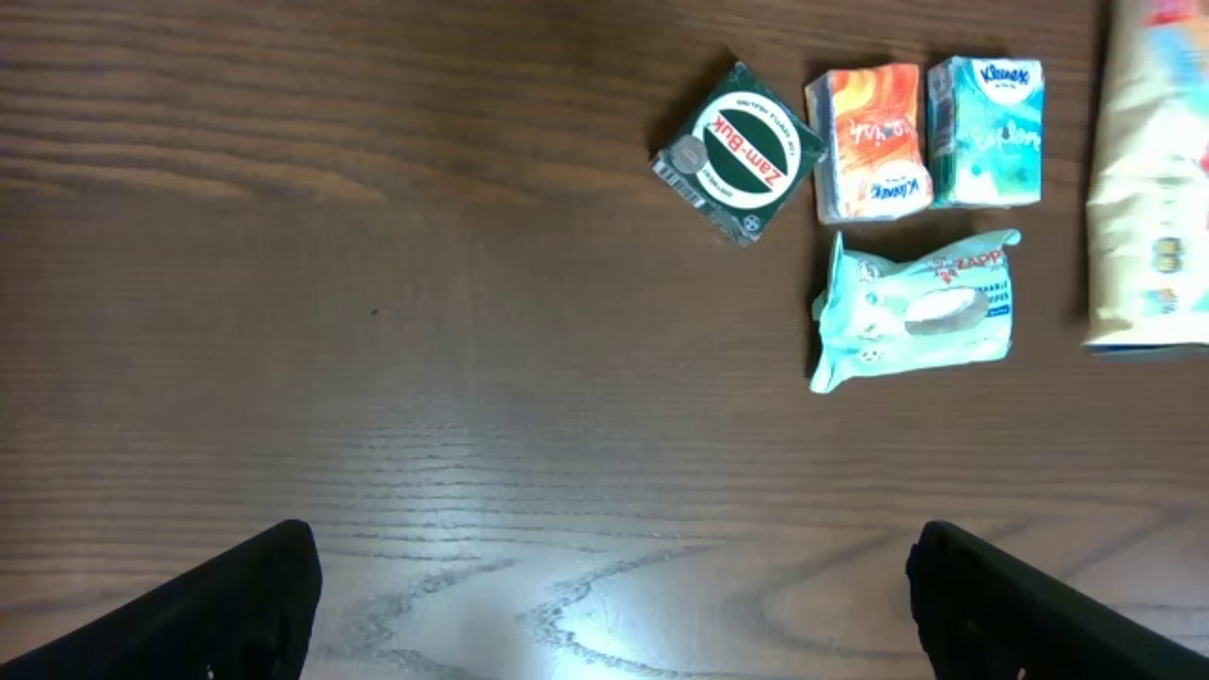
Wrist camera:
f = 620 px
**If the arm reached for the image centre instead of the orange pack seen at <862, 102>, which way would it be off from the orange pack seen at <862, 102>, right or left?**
Left.

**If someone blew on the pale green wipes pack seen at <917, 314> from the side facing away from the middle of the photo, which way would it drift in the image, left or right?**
Left.

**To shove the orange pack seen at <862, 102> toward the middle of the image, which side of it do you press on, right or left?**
Right.

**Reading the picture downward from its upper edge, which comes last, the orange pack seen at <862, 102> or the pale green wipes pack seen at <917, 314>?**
The pale green wipes pack.

